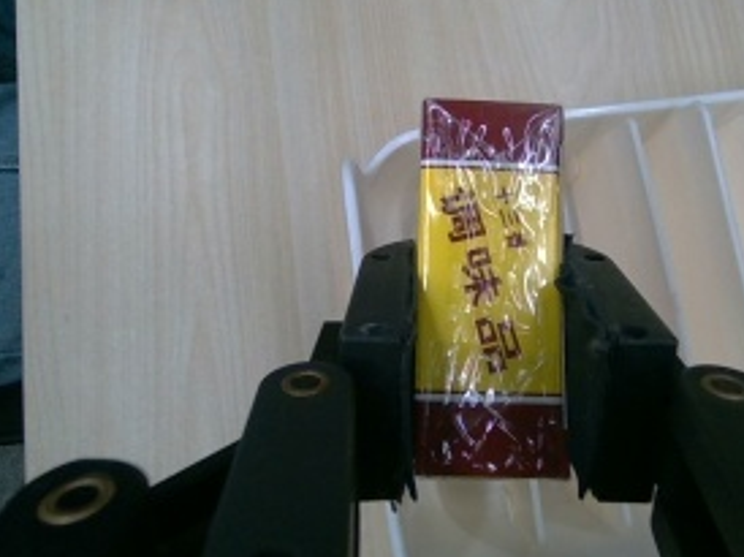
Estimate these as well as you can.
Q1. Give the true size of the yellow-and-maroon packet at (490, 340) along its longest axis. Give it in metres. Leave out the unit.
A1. 0.061

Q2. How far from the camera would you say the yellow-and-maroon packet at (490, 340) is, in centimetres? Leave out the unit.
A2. 9.3

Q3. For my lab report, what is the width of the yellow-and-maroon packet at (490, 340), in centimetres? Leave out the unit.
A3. 2.2

